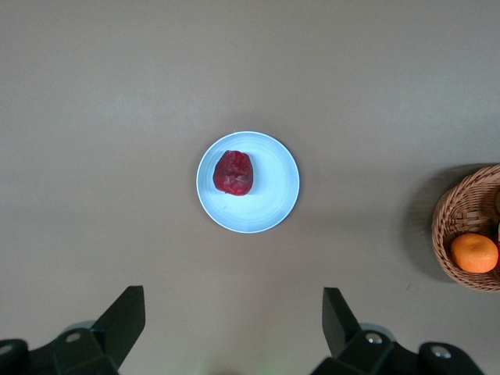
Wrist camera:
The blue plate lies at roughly 60.6 cm from the camera.
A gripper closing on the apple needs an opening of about 7.0 cm.
